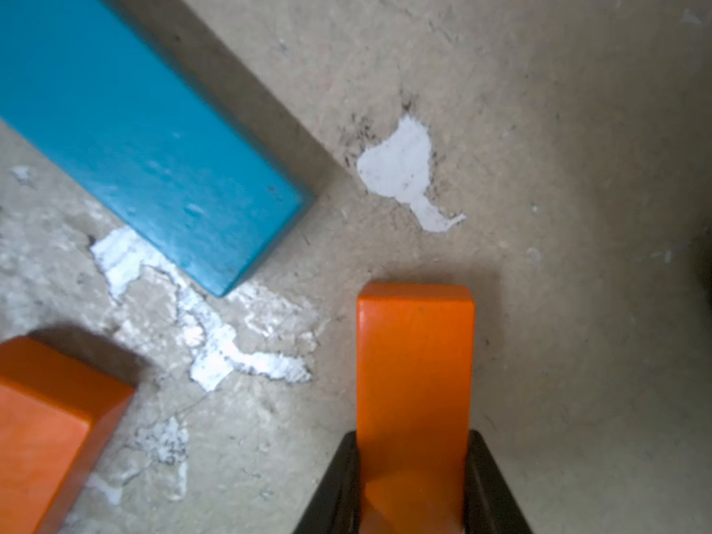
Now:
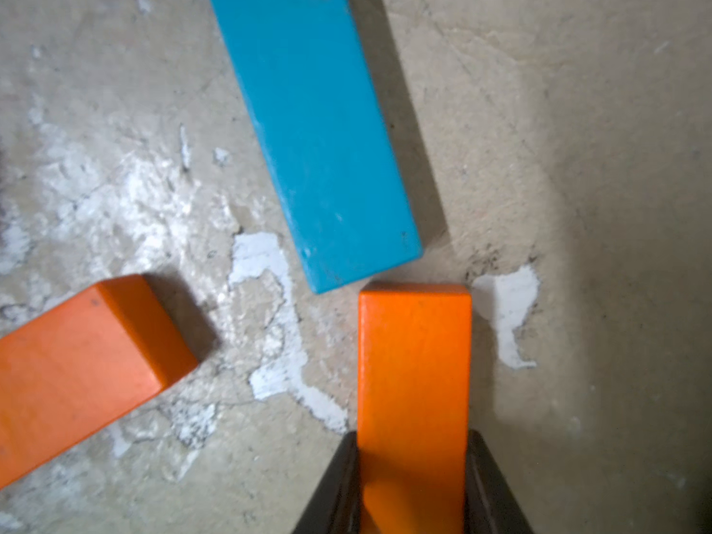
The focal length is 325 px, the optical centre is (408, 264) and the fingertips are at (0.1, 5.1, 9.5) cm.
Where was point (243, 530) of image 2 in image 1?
[268, 507]
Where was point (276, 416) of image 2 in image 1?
[237, 396]
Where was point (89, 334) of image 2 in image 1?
out of view
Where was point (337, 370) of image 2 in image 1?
[269, 325]
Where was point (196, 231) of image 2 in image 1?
[50, 264]
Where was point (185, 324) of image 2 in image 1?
[98, 358]
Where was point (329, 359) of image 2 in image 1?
[255, 319]
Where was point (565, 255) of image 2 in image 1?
[440, 83]
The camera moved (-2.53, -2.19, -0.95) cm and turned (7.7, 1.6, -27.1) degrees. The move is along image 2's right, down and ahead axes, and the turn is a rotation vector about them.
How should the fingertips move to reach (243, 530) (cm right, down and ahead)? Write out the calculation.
Match in image 1: (268, 507)
Lens distortion: small, but non-square pixels can throw off triangulation
Estimated depth ≈ 9.9 cm
Right of the camera ≈ -5.1 cm
Down from the camera ≈ 7.6 cm
From the fingertips = (right, down, depth) - fingertips = (-5.1, 7.6, 9.9) - (0.1, 5.1, 9.5) = (-5.2, 2.5, 0.4) cm
Between the fingers? no
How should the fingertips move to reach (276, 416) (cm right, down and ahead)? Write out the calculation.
Match in image 1: (237, 396)
Lens distortion: small
Without the rotation = (237, 396) rotated by (-7.7, -1.6, 27.1) degrees = (162, 347)
Shift in x = 162 - 276 = -114 px
Pixels from centre = 162 - 408 = -246 px
Depth = (focal length · move right - pixels from centre · move ahead) / shift = (325 · (-2.53) - (-246) · (-0.95)) / (-114) = (-822.25 - 233.7) / (-114) = -1055.95 / (-114) = 9.3 cm
Right of the camera ≈ -3.8 cm
Down from the camera ≈ 4.1 cm
From the fingertips = (right, down, depth) - fingertips = (-3.8, 4.1, 9.3) - (0.1, 5.1, 9.5) = (-3.9, -1.0, -0.2) cm
Between the fingers? maybe
